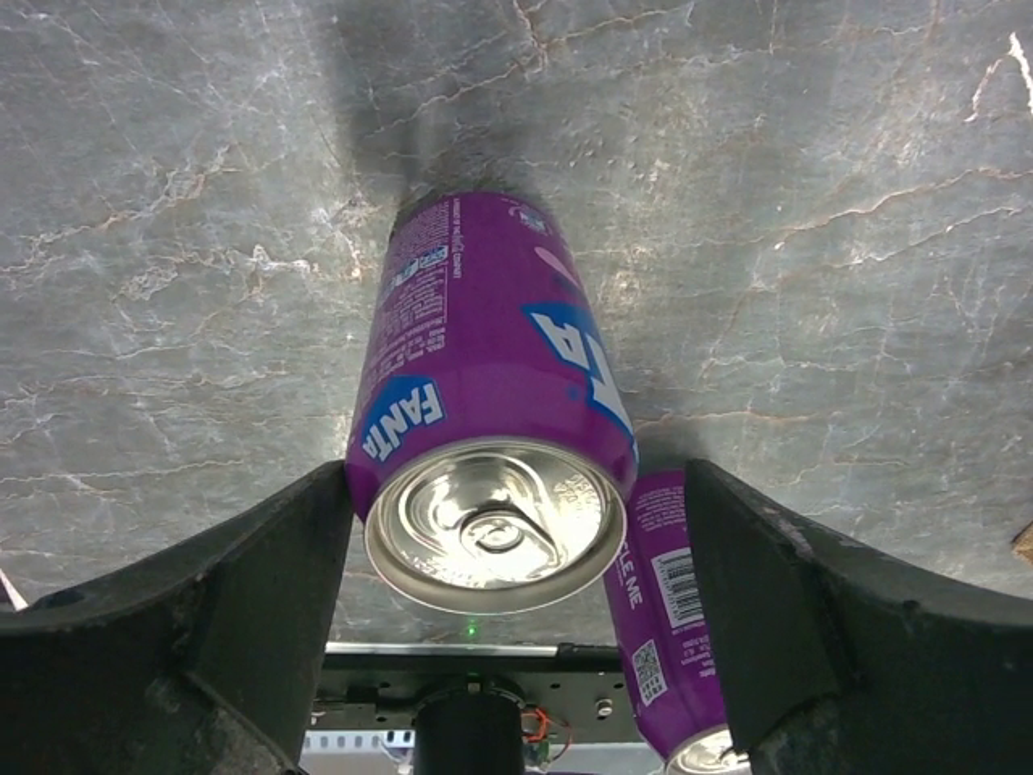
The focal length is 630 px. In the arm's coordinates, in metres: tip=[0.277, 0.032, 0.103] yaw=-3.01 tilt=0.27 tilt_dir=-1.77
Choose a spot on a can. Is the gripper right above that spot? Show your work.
Can: at (489, 464)
Where the gripper would land: (516, 467)
Gap right in the image ~ -0.006 m
Gap up in the image ~ 0.022 m
Image right, in the arm's axes = (cos(yaw), sin(yaw)) = (cos(-3.01), sin(-3.01)) = (-0.991, -0.131)
Image up, in the arm's axes = (-sin(yaw), cos(yaw)) = (0.131, -0.991)
Move = gap right * image right + gap up * image up = -0.006 * (-0.991, -0.131) + 0.022 * (0.131, -0.991) = (0.009, -0.021) m
Goal = tip + move = (0.277, 0.032) + (0.009, -0.021) = (0.286, 0.011) m
Length of the move = sqrt(0.009**2 + (-0.021)**2) = 0.023 m
Lined up (within 0.02 m)? 0.023 >= 0.02, so no
